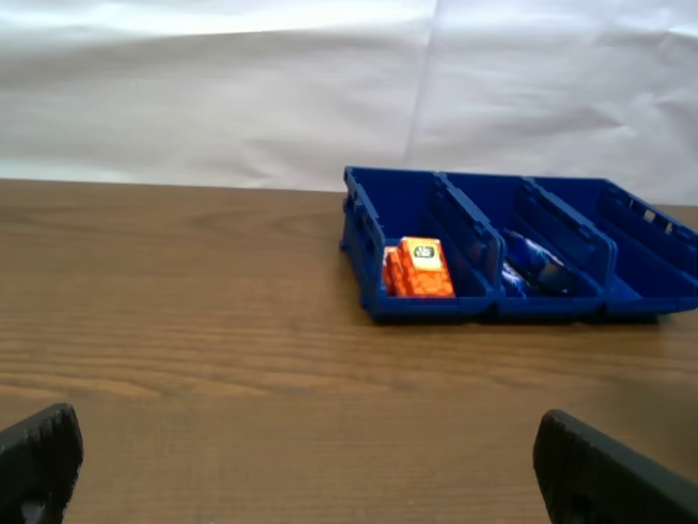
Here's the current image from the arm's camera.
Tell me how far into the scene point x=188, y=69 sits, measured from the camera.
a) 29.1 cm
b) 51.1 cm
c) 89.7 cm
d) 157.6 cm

b) 51.1 cm

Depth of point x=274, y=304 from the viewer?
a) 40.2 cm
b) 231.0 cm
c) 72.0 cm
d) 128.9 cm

a) 40.2 cm

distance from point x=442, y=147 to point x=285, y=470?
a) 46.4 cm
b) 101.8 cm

a) 46.4 cm

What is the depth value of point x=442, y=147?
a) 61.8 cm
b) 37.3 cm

a) 61.8 cm

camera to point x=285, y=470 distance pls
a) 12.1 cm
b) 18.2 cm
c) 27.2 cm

c) 27.2 cm

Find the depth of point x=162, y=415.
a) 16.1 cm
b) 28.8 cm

b) 28.8 cm

